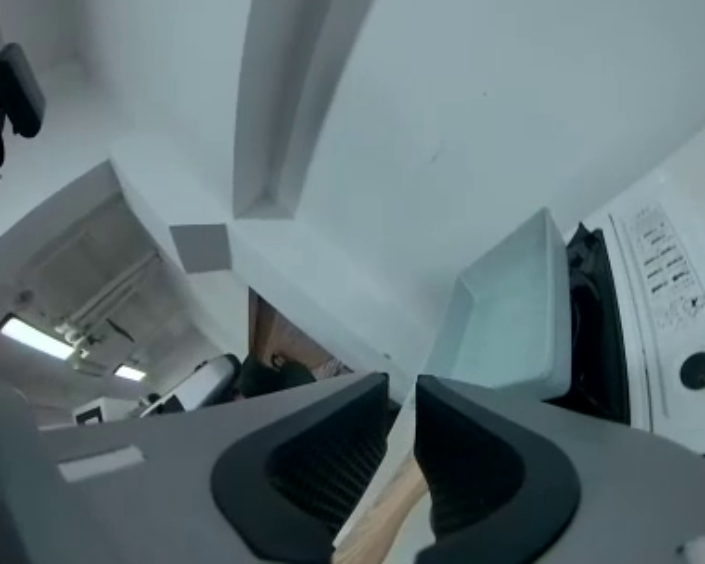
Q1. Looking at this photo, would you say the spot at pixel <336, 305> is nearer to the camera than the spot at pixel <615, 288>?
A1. no

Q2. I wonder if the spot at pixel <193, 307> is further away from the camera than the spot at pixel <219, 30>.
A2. yes

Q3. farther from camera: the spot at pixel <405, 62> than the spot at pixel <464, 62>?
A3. yes

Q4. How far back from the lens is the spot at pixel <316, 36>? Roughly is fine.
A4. Estimated at 50 centimetres.

